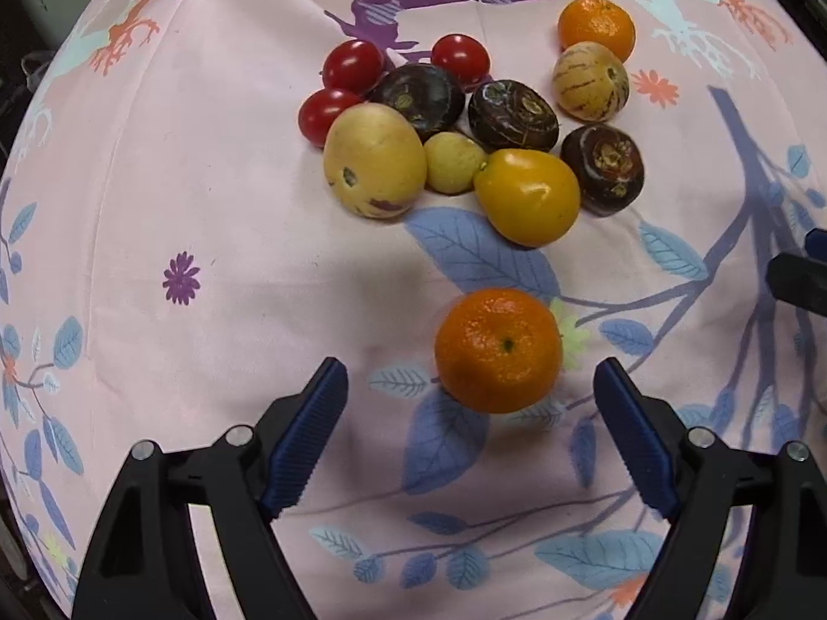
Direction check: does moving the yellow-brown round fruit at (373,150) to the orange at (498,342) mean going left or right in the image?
right
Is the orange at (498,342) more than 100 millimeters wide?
no
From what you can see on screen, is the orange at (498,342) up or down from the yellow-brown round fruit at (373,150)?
down
